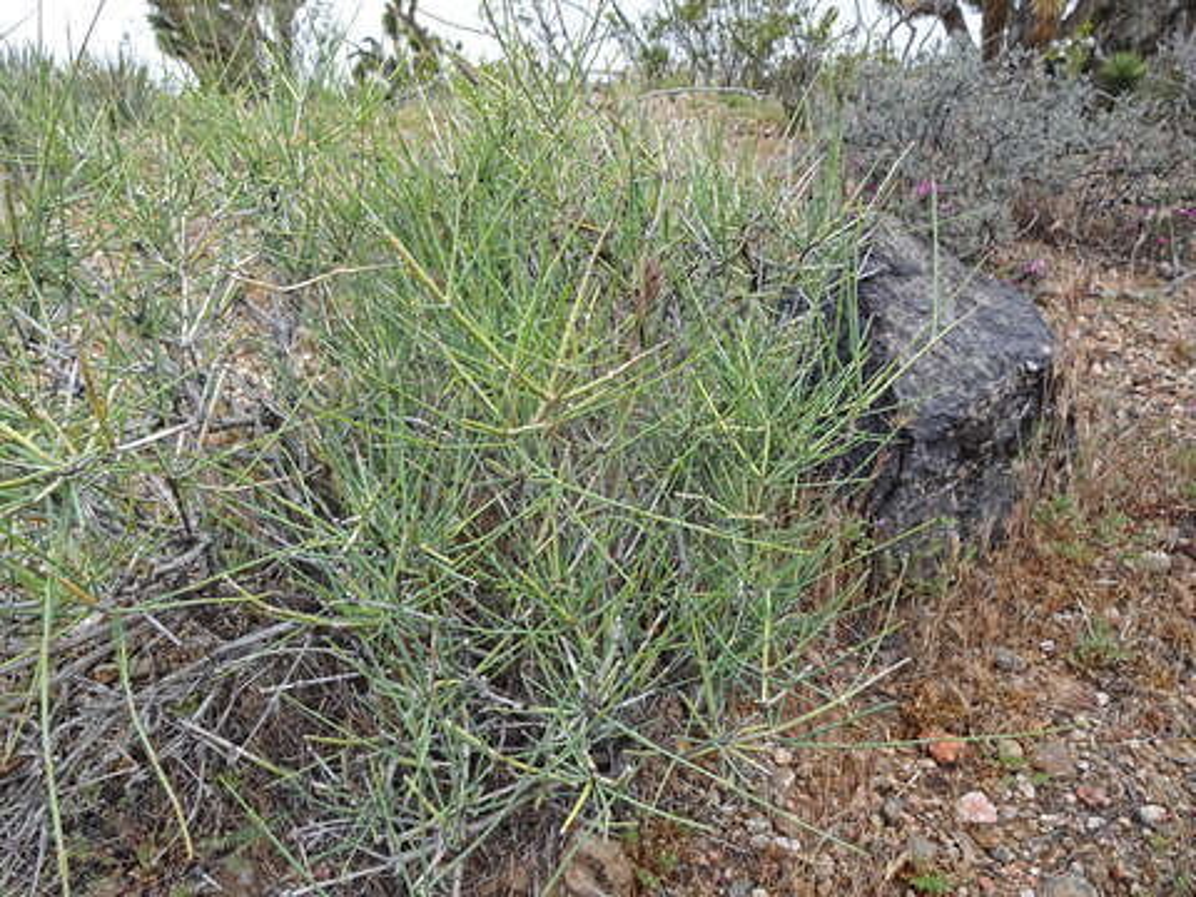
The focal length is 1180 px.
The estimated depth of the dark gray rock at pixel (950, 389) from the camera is 1.55 meters.
